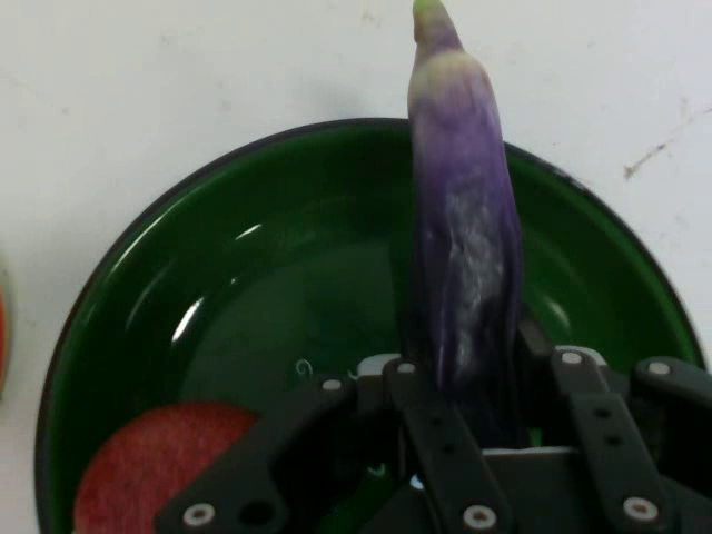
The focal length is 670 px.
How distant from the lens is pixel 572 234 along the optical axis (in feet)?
0.787

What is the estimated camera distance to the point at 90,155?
270 mm

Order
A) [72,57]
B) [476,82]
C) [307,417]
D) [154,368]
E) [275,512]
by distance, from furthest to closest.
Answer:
[72,57] → [154,368] → [476,82] → [307,417] → [275,512]

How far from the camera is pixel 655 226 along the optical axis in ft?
0.848

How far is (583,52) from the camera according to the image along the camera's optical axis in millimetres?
278

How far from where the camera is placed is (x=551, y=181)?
0.776ft

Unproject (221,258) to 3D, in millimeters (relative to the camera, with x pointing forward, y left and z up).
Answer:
(250, 50, 3)

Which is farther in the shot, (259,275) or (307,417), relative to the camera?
(259,275)

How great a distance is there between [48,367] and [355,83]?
0.516ft

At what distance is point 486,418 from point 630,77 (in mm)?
177

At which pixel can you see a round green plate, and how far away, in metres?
[146,289], 0.240 metres

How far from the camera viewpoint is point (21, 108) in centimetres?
27.5

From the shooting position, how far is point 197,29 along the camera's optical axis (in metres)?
0.284

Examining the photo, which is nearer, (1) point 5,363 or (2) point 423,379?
(2) point 423,379

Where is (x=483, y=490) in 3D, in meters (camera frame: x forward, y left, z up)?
(0.098, -0.018, -0.032)

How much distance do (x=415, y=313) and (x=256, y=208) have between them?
3.60 inches

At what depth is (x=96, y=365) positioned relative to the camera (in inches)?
9.17

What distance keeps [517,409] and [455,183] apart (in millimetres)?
59
